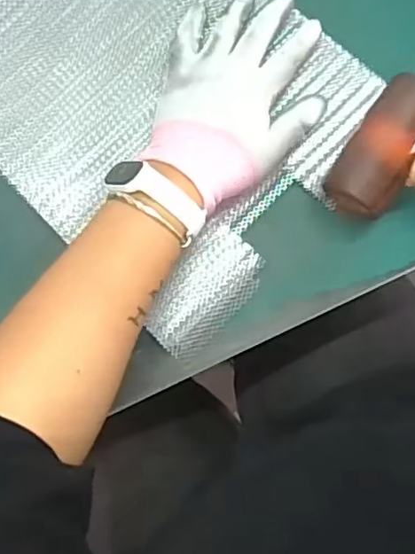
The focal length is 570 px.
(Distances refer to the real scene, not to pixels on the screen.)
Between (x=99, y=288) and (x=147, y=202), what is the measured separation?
0.064 metres

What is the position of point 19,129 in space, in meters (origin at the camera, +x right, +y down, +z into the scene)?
(-0.151, -0.118, 0.446)

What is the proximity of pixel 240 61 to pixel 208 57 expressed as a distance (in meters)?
0.024

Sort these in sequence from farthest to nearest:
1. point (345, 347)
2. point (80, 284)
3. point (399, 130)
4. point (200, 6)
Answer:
1. point (345, 347)
2. point (200, 6)
3. point (399, 130)
4. point (80, 284)

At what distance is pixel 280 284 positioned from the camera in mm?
455

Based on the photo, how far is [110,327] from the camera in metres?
0.349

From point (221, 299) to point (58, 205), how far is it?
0.477 ft

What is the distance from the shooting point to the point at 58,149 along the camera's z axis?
1.459ft

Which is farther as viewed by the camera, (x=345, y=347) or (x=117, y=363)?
(x=345, y=347)

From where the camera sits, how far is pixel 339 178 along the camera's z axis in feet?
1.305

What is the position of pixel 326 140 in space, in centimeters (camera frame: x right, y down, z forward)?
(9.1, -10.5, 43.3)

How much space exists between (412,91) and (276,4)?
12.4 cm

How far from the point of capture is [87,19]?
448 mm

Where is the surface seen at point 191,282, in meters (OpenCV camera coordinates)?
(-0.012, 0.003, 0.427)

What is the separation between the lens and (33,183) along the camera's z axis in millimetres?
443

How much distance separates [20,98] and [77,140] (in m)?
0.060

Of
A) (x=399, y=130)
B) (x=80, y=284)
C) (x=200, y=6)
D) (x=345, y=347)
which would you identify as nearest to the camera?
(x=80, y=284)

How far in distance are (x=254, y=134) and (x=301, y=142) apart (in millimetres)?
54

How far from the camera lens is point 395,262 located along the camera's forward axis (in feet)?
1.420

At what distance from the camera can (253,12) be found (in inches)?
17.05

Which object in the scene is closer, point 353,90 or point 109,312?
point 109,312

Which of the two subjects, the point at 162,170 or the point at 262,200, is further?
the point at 262,200

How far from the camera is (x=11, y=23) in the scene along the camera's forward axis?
449 millimetres
